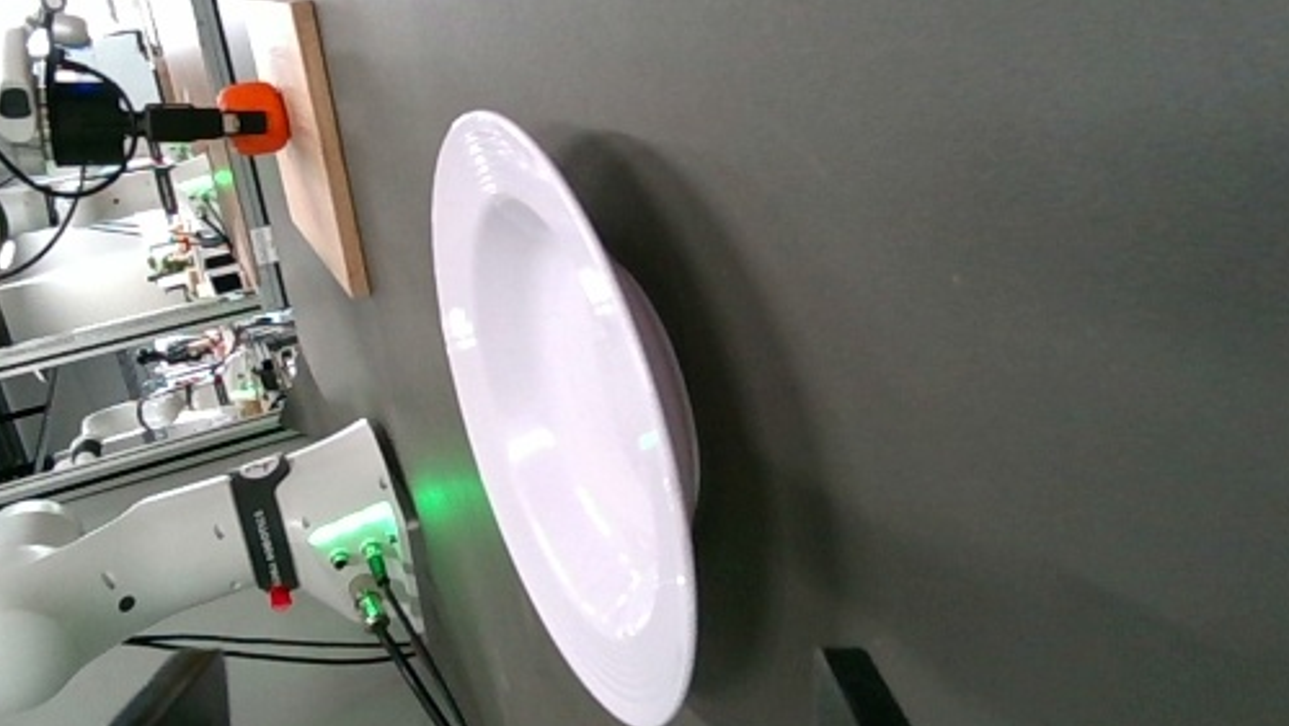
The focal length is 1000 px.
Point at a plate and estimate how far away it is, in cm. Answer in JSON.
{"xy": [561, 456], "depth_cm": 40.2}
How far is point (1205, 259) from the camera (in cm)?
14.3
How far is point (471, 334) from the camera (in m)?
0.420
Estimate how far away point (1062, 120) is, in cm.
15.9
